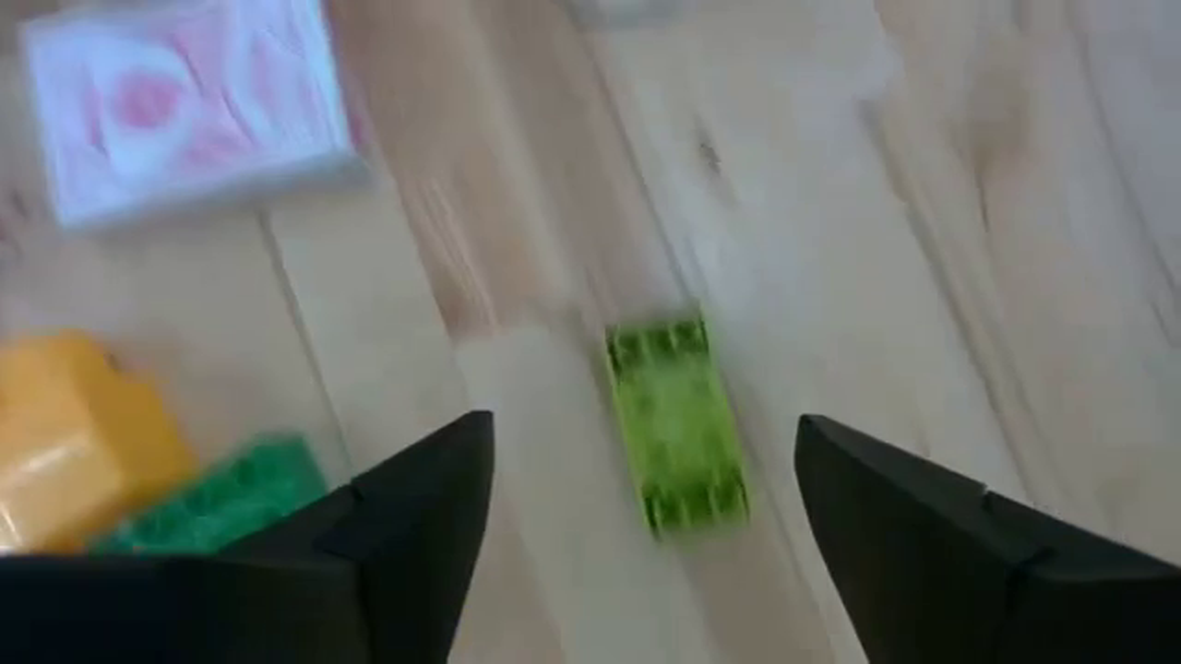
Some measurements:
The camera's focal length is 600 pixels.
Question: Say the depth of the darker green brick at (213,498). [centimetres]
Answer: 17 centimetres.

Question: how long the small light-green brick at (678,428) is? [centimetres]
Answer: 6 centimetres.

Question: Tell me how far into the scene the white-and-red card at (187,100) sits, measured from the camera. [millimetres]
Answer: 187 millimetres.

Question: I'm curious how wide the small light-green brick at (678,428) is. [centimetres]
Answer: 3 centimetres.

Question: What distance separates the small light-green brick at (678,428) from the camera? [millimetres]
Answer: 181 millimetres.

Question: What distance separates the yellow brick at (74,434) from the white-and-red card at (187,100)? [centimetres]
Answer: 10 centimetres.

